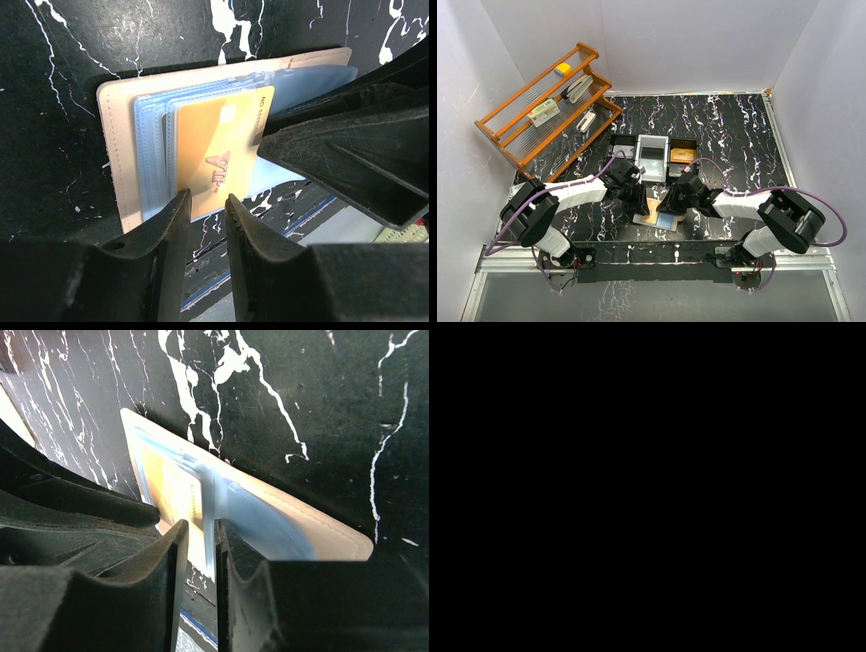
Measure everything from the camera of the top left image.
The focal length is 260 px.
gripper proximity winner the card holder at column 110, row 127 vs the orange credit card at column 214, row 145: The orange credit card.
